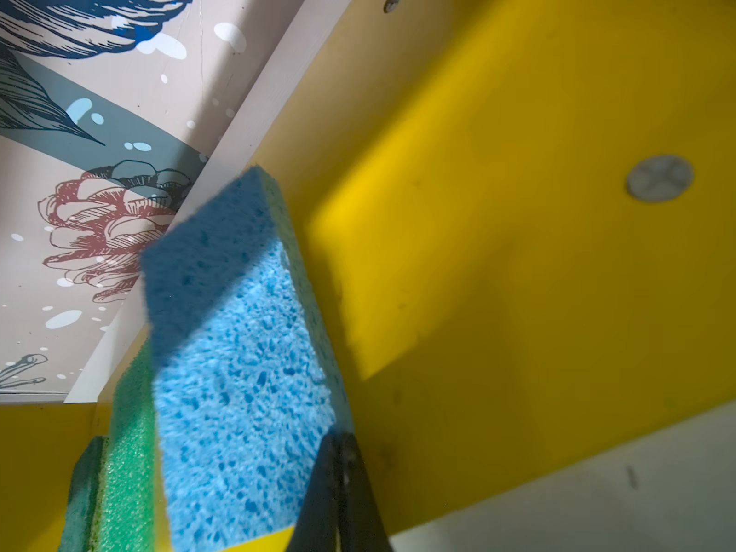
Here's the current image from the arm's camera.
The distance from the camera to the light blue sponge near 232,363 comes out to 10.8 cm.
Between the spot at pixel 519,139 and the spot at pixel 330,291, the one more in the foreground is the spot at pixel 519,139.
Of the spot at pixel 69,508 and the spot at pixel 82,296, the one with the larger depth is the spot at pixel 82,296.
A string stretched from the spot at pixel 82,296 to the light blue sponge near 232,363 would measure 48.9 cm.
